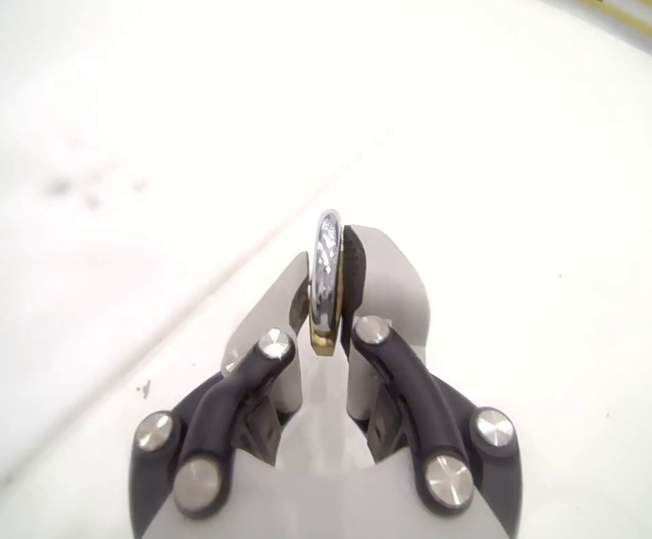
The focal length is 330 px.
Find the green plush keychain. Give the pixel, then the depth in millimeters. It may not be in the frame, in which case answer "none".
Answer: none
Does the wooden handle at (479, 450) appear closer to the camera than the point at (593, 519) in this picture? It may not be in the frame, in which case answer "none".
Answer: none
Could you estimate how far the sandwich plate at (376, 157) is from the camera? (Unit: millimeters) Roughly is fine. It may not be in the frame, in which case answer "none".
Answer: none
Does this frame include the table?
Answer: yes
